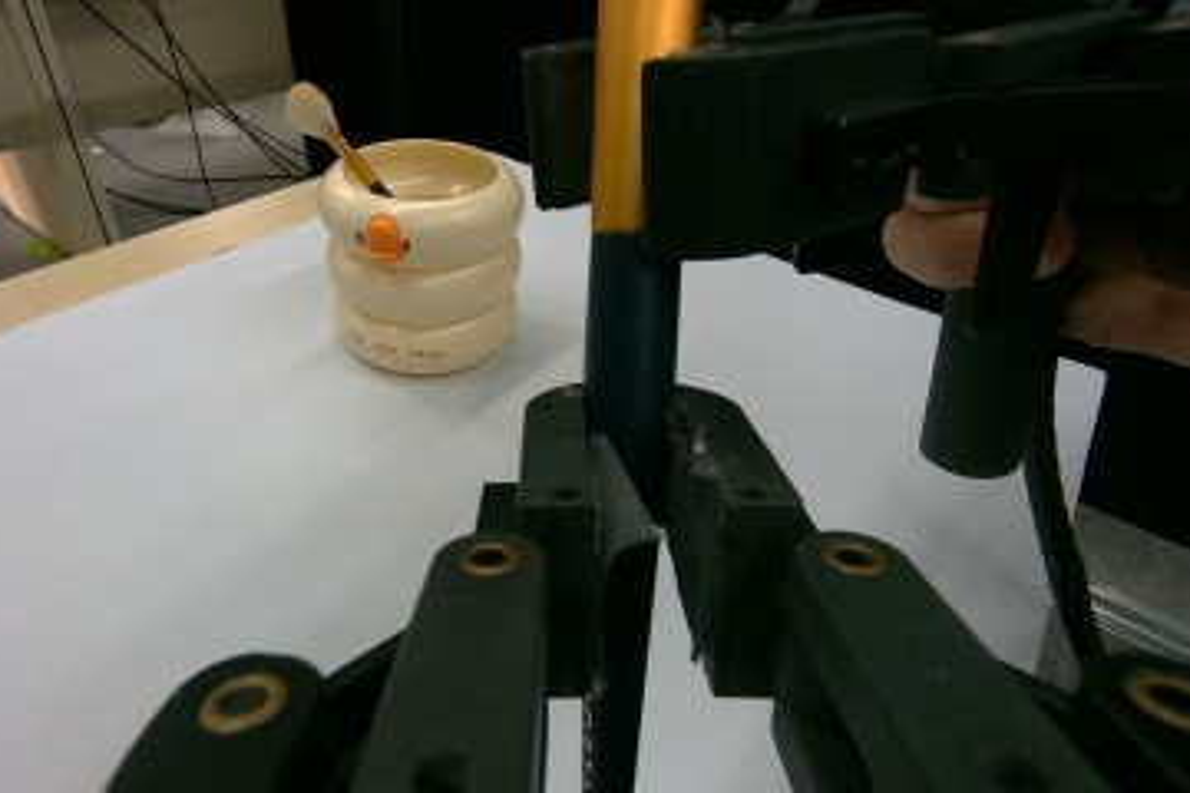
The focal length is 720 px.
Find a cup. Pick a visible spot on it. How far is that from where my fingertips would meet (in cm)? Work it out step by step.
Where the fingertips would meet: pixel (629, 444), depth ≈ 11.4 cm
Cup: pixel (424, 242), depth ≈ 33.1 cm
Forward = object depth - fingertip depth = 33.1 - 11.4 = 21.7 cm
Right of the fingertips ≈ -7.6 cm
Down from the fingertips ≈ -7.8 cm
Straight-line distance = sqrt(forward^2 + right^2 + down^2) = sqrt(21.7^2 + (-7.6)^2 + (-7.8)^2) = 24.3 cm
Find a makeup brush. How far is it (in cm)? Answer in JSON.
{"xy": [309, 104], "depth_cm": 33.6}
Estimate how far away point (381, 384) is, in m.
0.38
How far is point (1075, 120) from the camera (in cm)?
8.8
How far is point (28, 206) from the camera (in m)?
1.71
